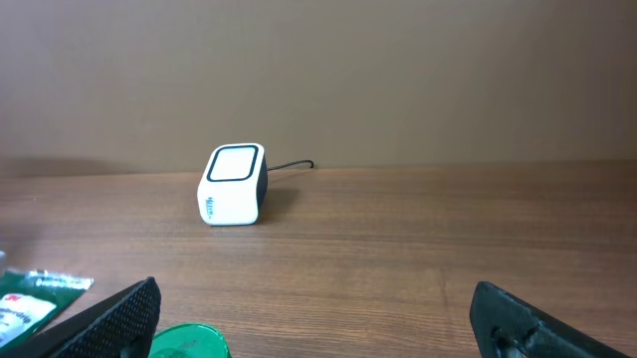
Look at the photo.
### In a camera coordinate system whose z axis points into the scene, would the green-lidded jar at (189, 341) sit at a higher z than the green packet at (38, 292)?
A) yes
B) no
B)

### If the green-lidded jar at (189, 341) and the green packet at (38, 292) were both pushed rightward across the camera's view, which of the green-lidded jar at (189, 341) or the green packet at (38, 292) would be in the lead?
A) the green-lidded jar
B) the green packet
A)

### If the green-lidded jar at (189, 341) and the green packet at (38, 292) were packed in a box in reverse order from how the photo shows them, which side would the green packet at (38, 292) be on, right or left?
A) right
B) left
A)

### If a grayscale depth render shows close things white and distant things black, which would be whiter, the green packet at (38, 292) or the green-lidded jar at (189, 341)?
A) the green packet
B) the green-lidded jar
B)

